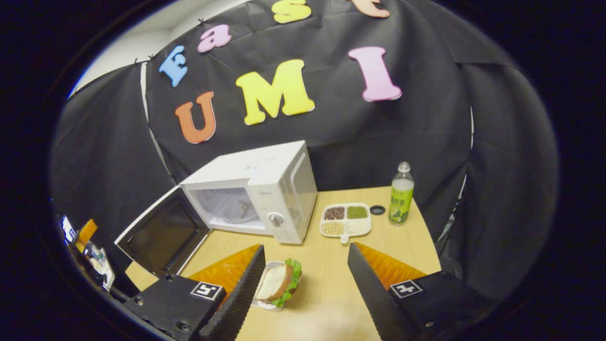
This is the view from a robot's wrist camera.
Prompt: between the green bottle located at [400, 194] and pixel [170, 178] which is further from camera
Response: Pixel [170, 178] sits farther back.

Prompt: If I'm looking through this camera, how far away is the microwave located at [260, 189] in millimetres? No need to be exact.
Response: Around 381 millimetres.

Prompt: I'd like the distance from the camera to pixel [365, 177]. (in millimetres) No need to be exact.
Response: Its depth is about 777 millimetres.

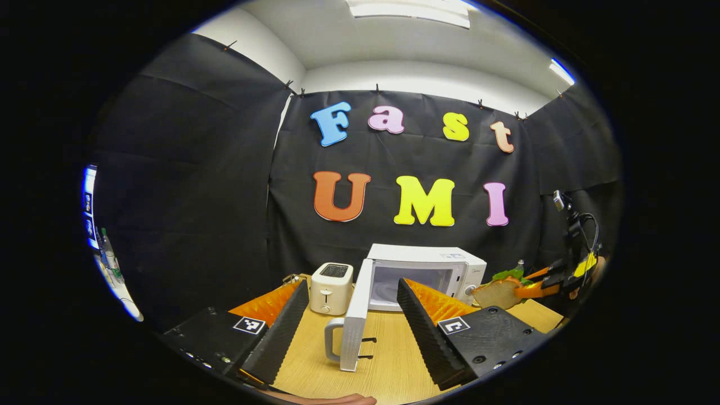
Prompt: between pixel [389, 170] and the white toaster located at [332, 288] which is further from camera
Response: Pixel [389, 170] sits farther back.

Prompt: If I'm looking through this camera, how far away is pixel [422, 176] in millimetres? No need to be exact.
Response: Around 955 millimetres.

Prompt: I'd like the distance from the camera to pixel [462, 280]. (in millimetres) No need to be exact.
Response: Its depth is about 460 millimetres.

